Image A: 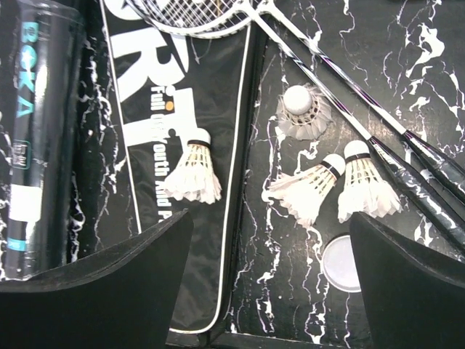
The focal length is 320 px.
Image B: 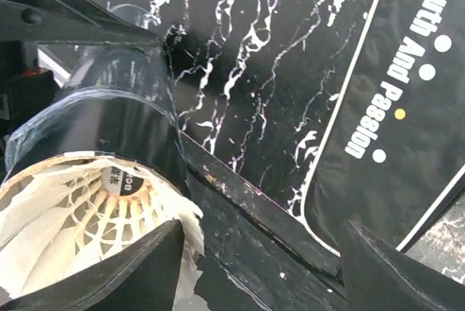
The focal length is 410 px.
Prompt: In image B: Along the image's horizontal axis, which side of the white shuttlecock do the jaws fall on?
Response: right

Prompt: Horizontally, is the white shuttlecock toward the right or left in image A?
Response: right

